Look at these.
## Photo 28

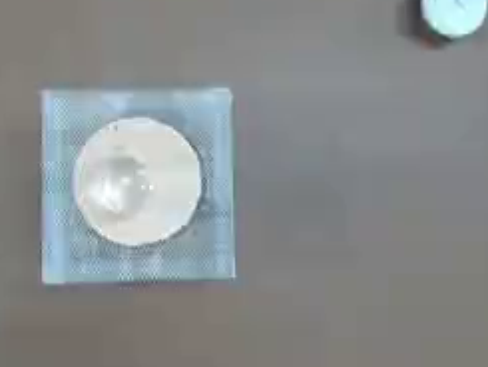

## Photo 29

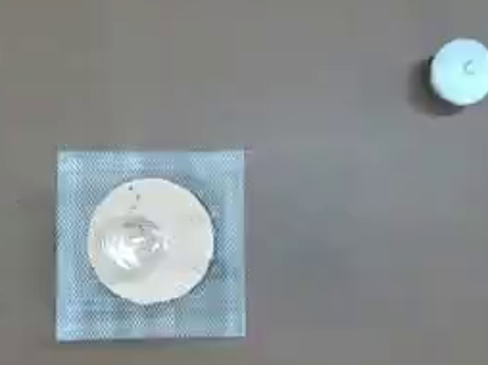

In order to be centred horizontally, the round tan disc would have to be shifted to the right.
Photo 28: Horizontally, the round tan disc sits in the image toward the left.
